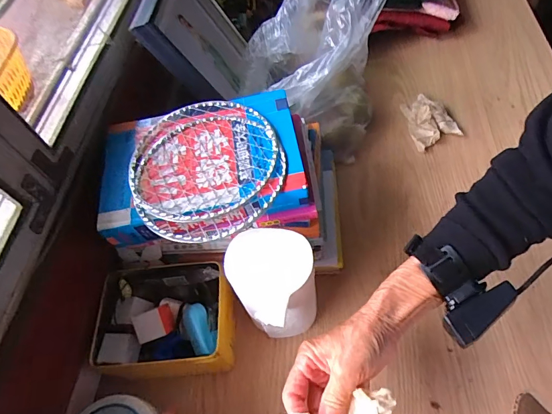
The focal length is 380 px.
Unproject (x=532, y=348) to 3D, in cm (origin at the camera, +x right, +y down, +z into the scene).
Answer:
(29.7, 16.3, 42.0)

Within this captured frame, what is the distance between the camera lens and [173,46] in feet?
1.543

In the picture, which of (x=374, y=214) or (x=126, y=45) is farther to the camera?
(x=374, y=214)

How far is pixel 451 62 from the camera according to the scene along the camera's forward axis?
723 mm

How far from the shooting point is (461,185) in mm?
552

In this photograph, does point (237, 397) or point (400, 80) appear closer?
point (237, 397)

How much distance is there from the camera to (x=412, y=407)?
40.4 centimetres

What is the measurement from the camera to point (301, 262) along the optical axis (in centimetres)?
36.2

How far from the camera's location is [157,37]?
455mm

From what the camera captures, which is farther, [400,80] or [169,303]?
[400,80]

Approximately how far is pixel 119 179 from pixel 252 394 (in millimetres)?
296

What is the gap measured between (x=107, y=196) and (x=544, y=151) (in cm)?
46.1

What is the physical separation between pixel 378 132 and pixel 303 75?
195 millimetres

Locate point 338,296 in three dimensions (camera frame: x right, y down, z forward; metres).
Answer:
(0.082, 0.116, 0.488)

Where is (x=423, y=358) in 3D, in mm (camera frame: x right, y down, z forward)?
(173, 177, 431)

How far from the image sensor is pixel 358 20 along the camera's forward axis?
0.458 m

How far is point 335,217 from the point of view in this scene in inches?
19.81

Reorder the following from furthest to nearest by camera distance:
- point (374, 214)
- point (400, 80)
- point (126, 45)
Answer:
1. point (400, 80)
2. point (374, 214)
3. point (126, 45)

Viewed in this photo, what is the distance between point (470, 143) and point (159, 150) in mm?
469

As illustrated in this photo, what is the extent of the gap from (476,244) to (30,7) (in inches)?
28.60

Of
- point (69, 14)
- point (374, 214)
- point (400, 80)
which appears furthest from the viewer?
point (400, 80)

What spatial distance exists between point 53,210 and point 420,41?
672 millimetres

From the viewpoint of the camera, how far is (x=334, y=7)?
18.16 inches
